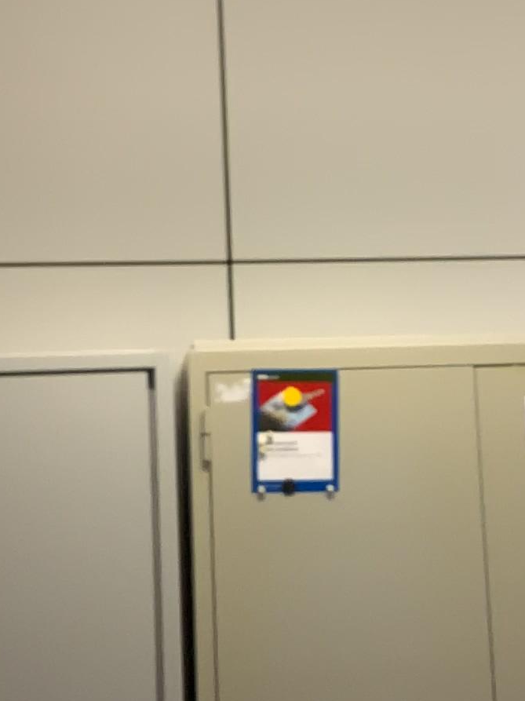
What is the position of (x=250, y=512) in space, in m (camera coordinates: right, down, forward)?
(-0.02, 0.27, 2.12)

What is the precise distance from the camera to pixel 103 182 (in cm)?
267

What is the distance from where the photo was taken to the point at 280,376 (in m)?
2.15

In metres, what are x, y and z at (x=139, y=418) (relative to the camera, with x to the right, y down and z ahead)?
(-0.20, 0.11, 2.10)

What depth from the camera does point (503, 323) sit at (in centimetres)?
262

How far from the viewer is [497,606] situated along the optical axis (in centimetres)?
214

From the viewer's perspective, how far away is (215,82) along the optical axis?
2.71 metres

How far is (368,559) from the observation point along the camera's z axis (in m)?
2.13

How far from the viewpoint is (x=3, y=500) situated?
2059 mm

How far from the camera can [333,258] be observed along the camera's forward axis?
8.85 ft

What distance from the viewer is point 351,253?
2.70 metres

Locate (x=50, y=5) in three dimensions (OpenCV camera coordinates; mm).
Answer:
(-446, -727, 2697)
